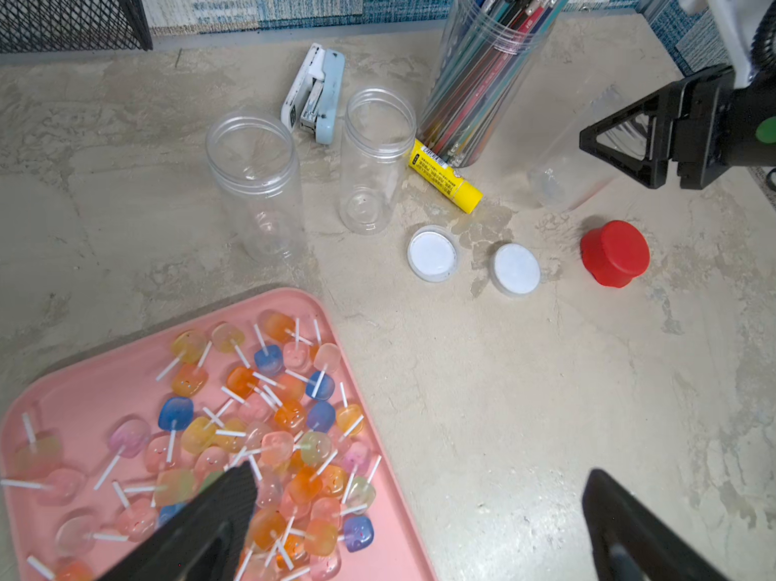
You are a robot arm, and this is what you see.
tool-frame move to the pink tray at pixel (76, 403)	Left: 0.24 metres / down: 0.08 metres / forward: 0.12 metres.
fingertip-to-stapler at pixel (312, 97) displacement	Left: 0.11 metres / up: 0.10 metres / forward: 0.32 metres.
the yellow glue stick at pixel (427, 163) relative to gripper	Right: 0.01 metres / up: 0.04 metres / forward: 0.31 metres.
